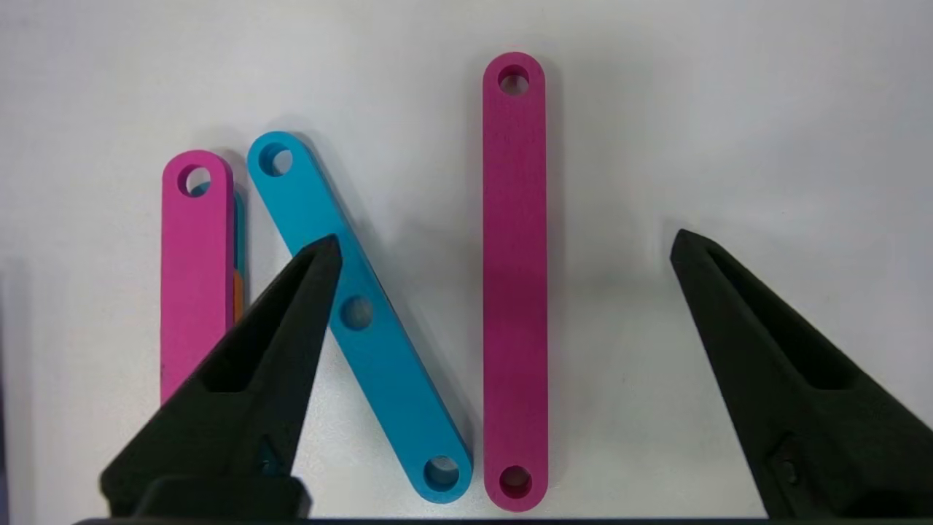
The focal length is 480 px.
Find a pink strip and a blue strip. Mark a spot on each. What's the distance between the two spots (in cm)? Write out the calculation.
Pink strip: pixel (513, 111), depth: about 13.3 cm
Blue strip: pixel (419, 429), depth: about 13.1 cm
Gap across the image: about 9.2 cm
Depth gap = 13.3 - 13.1 = 0.2 cm
Distance = sqrt(gap across the image^2 + depth gap^2) = sqrt(9.2^2 + 0.2^2) = 9.2 cm
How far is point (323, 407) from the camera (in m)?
0.14
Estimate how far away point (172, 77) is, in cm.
14.8
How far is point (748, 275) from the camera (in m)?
0.10
